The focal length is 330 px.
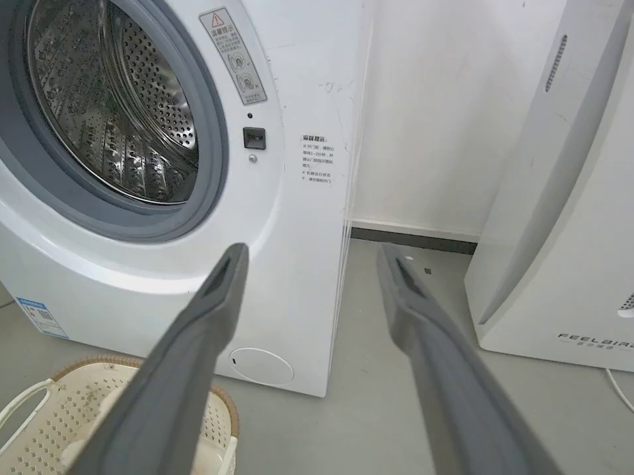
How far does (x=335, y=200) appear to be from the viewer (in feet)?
1.077

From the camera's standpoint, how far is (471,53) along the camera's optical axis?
0.674m

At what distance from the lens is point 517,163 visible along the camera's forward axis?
23.30 inches

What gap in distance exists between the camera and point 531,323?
0.599m

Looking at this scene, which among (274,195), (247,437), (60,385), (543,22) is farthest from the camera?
(543,22)

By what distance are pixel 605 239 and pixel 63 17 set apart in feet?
3.038

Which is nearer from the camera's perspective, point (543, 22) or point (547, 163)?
point (547, 163)

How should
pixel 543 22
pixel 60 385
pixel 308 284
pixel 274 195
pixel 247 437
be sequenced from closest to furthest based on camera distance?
pixel 274 195
pixel 308 284
pixel 60 385
pixel 247 437
pixel 543 22

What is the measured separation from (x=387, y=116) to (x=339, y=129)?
1.800 ft

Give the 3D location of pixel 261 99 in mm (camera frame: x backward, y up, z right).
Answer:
(-302, 130, -52)

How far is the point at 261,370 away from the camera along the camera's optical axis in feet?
1.809

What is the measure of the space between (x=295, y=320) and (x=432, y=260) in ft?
1.922

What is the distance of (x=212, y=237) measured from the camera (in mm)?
417

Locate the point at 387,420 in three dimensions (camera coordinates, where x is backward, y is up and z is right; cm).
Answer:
(-57.2, -32.2, 12.4)

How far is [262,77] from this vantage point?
289 millimetres

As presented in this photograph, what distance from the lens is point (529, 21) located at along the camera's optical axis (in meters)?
0.623

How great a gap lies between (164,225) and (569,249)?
581mm

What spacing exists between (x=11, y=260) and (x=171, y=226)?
33.1 centimetres

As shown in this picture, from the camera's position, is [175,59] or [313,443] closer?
[175,59]

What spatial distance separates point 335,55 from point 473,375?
9.99 inches

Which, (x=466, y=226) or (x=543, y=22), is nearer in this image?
(x=543, y=22)

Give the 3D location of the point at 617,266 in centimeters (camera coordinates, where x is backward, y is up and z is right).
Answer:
(-48.6, -4.4, 45.3)

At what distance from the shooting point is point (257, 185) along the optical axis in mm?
357
